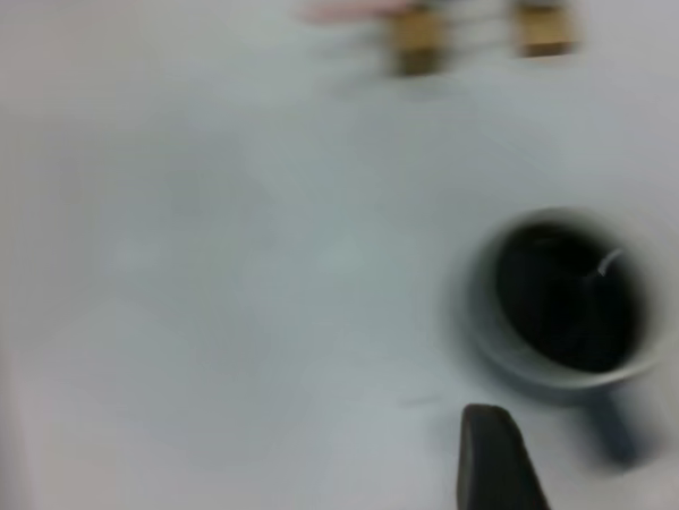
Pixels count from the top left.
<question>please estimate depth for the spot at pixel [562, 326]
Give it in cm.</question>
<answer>37.9</answer>
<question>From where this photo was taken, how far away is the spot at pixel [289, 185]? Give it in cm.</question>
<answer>41.9</answer>
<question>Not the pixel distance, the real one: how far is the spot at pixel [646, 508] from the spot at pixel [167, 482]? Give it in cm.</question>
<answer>25.9</answer>
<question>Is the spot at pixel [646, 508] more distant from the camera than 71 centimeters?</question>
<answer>no</answer>
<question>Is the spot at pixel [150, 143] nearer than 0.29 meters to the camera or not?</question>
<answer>no</answer>
